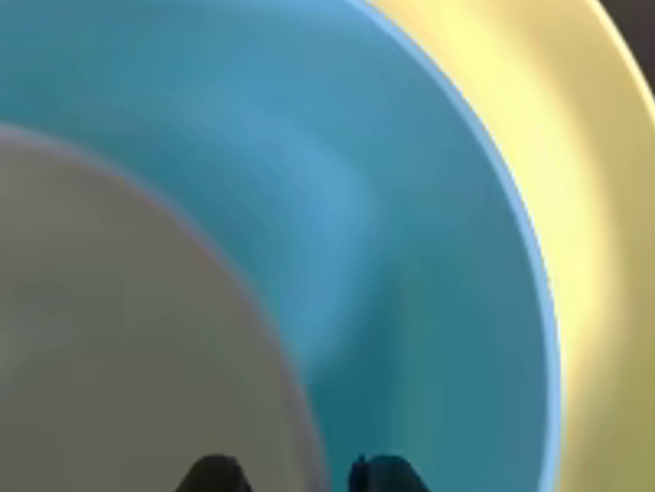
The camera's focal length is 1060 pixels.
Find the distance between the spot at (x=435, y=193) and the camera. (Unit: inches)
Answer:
About 6 in
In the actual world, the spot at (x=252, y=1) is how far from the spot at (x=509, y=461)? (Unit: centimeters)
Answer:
About 7 cm
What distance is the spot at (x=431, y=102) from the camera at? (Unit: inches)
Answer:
About 5 in
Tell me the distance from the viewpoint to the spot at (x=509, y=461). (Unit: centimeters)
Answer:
About 14 cm
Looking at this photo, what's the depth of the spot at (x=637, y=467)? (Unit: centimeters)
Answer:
About 16 cm
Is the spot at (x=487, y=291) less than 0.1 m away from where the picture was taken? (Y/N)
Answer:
N
